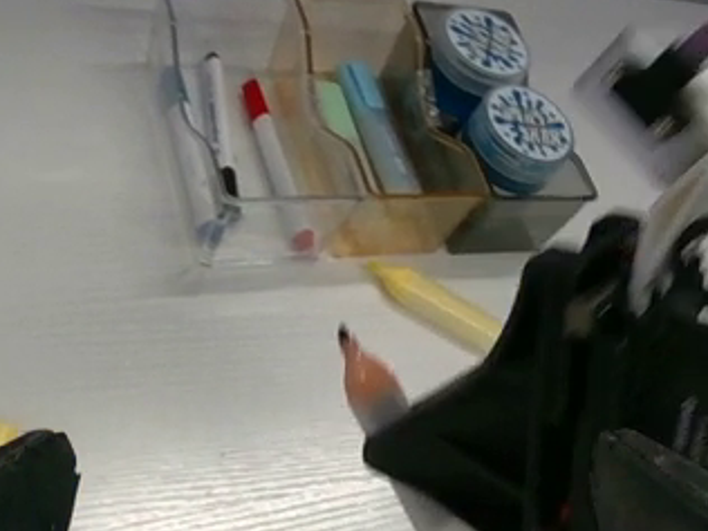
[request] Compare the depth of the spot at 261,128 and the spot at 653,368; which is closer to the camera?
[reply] The spot at 653,368
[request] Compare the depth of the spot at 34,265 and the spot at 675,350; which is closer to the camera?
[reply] The spot at 675,350
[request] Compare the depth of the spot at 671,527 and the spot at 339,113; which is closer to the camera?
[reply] The spot at 671,527
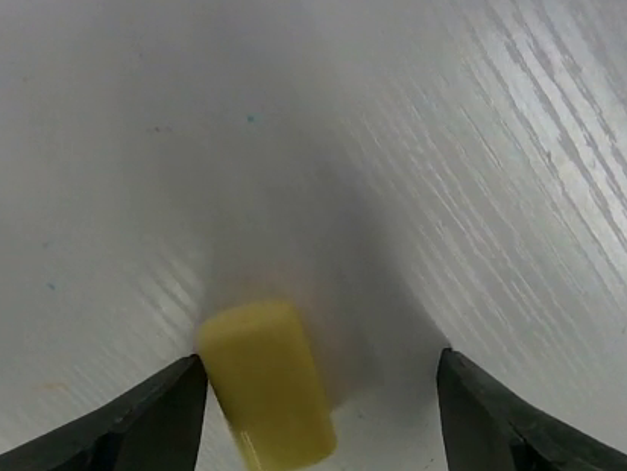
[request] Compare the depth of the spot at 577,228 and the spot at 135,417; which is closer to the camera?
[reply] The spot at 135,417
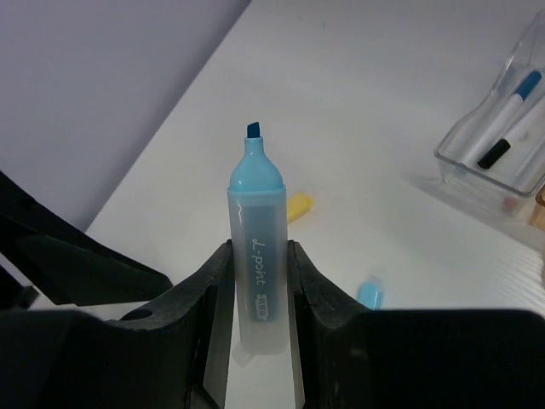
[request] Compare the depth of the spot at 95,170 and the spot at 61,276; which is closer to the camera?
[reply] The spot at 61,276
